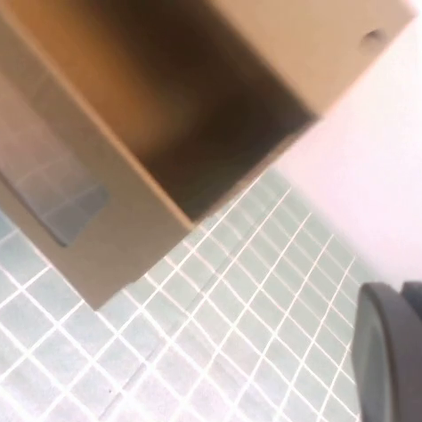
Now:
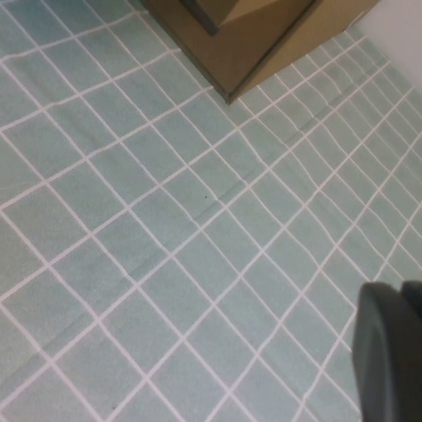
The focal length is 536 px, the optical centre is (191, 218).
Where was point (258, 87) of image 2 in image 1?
[165, 257]
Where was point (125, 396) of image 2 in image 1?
out of view
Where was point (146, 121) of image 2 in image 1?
[54, 324]
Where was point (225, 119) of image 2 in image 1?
[130, 301]
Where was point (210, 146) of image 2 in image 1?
[115, 333]
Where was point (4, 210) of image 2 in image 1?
out of view
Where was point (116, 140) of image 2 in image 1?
[24, 354]
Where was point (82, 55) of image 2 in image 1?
out of view
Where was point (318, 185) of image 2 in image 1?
[217, 346]
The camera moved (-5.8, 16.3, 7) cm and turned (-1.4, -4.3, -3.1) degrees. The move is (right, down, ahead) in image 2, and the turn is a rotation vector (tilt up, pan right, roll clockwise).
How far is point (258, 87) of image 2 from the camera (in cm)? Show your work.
Match in image 1: (165, 257)
Lens distortion: small
With the camera's turn undone = (165, 257) rotated by (1.4, 4.3, 3.1) degrees = (204, 243)
Shift in y = 243 − 87 = 156 px
Pixels from centre = 243 − 218 = 25 px
Depth = (focal length × move down − pixels from centre × move ahead) ÷ shift = (536 × 16.3 − 25 × 7) ÷ 156 = (8736.8 − 175) ÷ 156 = 8561.8 ÷ 156 = 54.9 cm
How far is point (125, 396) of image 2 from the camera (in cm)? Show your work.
Match in image 1: out of view, so can't triangulate
Depth by eye ≈ 32.9 cm
